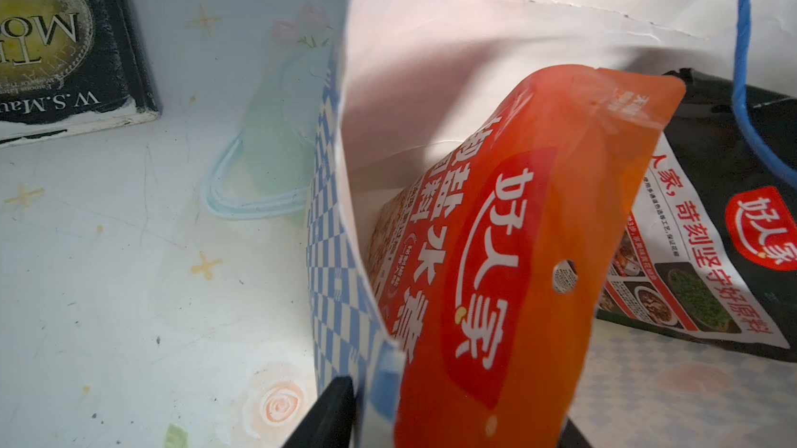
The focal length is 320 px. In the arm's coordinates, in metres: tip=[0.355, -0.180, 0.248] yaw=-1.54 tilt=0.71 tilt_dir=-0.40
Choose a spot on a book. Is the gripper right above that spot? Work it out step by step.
Book: at (67, 79)
Spot straight below the gripper: (433, 380)
Error right in the picture ~ -0.221 m
Error up in the picture ~ 0.163 m
Picture right, in the arm's axes = (cos(yaw), sin(yaw)) = (cos(-1.54), sin(-1.54)) = (0.031, -1.000)
Picture up, in the arm's axes = (-sin(yaw), cos(yaw)) = (1.000, 0.031)
Move = error right * picture right + error up * picture up = -0.221 * (0.031, -1.000) + 0.163 * (1.000, 0.031) = (0.156, 0.226) m
New position = tip + move = (0.355, -0.180) + (0.156, 0.226) = (0.511, 0.046) m
Length of the move = sqrt(0.156**2 + 0.226**2) = 0.275 m
Lined up (within 0.02 m)? 0.275 >= 0.02, so no
